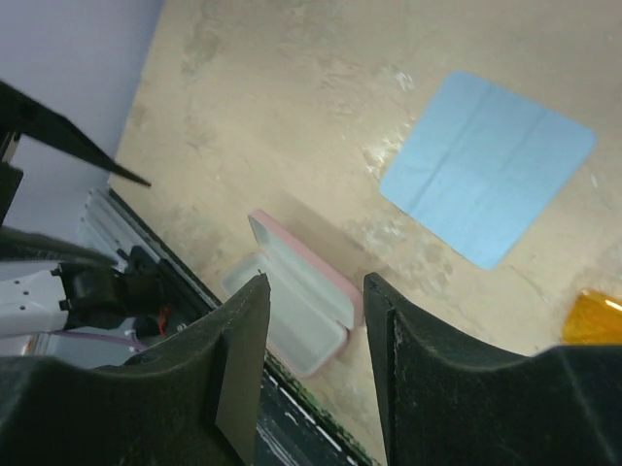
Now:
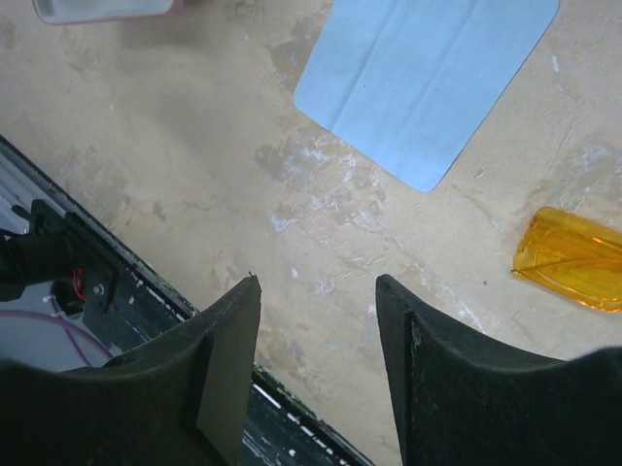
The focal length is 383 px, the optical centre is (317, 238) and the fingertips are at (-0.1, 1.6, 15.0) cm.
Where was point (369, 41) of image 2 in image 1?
[445, 151]
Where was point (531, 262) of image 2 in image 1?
[577, 333]
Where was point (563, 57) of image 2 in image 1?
[600, 177]
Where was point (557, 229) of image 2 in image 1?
[598, 307]
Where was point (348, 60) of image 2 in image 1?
[426, 163]
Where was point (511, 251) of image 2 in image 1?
[559, 323]
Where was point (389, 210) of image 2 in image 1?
[454, 281]
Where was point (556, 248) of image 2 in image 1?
[598, 323]
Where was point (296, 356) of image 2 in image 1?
[361, 403]
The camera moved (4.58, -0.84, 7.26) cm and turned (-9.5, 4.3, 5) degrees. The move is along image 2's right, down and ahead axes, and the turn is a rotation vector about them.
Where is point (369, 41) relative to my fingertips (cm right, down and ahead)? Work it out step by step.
Match in image 1: (445, 151)
Lens distortion: small
With the camera's turn undone = (445, 151) rotated by (9.5, -4.3, -5) degrees = (409, 74)
Shift in x = 409 - 369 = 40 px
Pixels from centre = 409 - 317 = 92 px
Depth = (focal length · move right - pixels from centre · move ahead) / shift = (383 · 4.58 - 92 · 7.26) / 40 = (1754.14 - 667.92) / 40 = 1086.22 / 40 = 27.2 cm
Right of the camera = (x - centre x) · depth / focal length = (369 - 317) · 27.2 / 383 = 3.7 cm
Down from the camera = (y - centre y) · depth / focal length = (41 - 238) · 27.2 / 383 = -14.0 cm
From the fingertips = (right, down, depth) - fingertips = (3.7, -14.0, 27.2) - (-0.1, 1.6, 15.0) = (3.8, -15.6, 12.2) cm
Between the fingers? no
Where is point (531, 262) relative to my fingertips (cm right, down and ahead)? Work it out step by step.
Match in image 1: (577, 333)
Lens distortion: small
With the camera's turn undone = (577, 333) rotated by (9.5, -4.3, -5) degrees = (536, 245)
Shift in y = 245 - 262 = -17 px
Pixels from centre = 245 - 238 = 7 px
Depth = (focal length · move down - pixels from centre · move ahead) / shift = (383 · (-0.84) - 7 · 7.26) / (-17) = (-321.72 - 50.82) / (-17) = -372.54 / (-17) = 21.9 cm
Right of the camera ≈ 12.4 cm
Down from the camera ≈ 1.4 cm
From the fingertips = (right, down, depth) - fingertips = (12.4, 1.4, 21.9) - (-0.1, 1.6, 15.0) = (12.5, -0.2, 6.9) cm
Between the fingers? no
